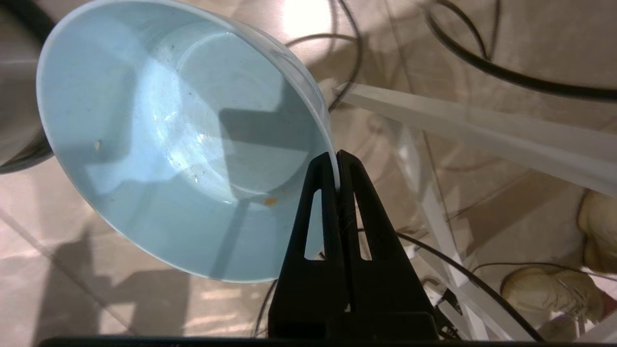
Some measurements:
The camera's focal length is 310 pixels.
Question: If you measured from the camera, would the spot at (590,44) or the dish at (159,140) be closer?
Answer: The dish at (159,140).

